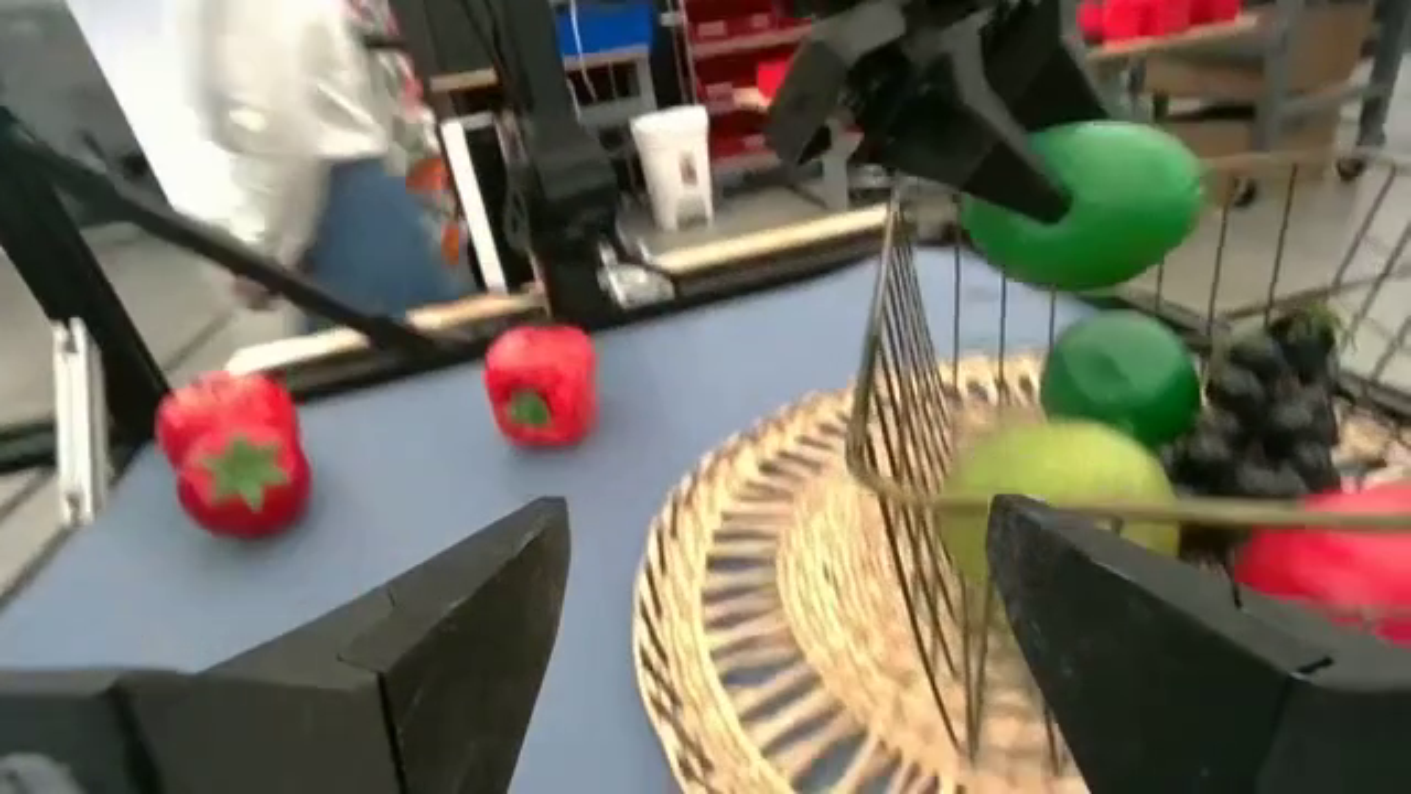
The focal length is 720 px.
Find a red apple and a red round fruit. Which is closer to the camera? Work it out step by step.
Red apple: pixel (1334, 570), depth ≈ 19.5 cm
Red round fruit: pixel (243, 475), depth ≈ 39.5 cm
Depths: 19.5 < 39.5
Closer: red apple
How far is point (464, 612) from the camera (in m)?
0.071
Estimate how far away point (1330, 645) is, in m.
0.060
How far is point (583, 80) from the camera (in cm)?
356.4
